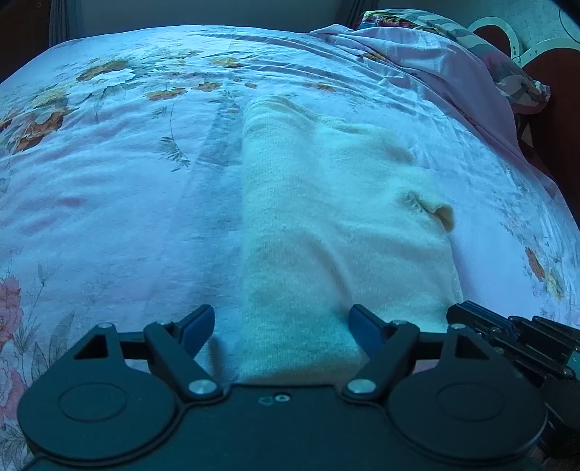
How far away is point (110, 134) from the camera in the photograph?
24.2cm

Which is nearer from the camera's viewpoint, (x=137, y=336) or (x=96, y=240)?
(x=137, y=336)

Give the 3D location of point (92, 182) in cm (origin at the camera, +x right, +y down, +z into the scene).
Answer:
(-17.5, -5.8, 19.8)

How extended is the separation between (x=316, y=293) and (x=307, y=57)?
2.099 feet

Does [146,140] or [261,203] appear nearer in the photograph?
[261,203]

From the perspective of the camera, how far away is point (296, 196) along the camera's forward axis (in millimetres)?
184

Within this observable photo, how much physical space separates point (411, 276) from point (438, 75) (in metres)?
0.674

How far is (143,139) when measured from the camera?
243mm

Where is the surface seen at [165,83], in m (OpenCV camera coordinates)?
(-0.182, -0.249, 0.331)

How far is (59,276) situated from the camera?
0.446ft

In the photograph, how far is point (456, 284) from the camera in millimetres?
187

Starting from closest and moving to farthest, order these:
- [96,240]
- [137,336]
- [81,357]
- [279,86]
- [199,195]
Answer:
[81,357]
[137,336]
[96,240]
[199,195]
[279,86]

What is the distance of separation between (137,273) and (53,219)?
0.364 ft

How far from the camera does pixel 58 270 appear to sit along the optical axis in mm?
139

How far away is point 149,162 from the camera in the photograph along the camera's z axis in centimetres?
22.4

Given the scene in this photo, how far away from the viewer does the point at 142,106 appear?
0.277 metres

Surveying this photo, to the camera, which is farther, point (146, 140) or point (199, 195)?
point (146, 140)

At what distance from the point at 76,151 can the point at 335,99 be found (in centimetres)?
37.9

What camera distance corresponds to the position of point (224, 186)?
22.1cm

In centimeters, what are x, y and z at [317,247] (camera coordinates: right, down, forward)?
(2.1, 0.2, 16.2)

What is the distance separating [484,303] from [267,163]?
0.786 feet

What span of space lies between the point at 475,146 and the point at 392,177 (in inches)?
15.97

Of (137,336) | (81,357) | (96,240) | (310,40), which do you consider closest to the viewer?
(81,357)
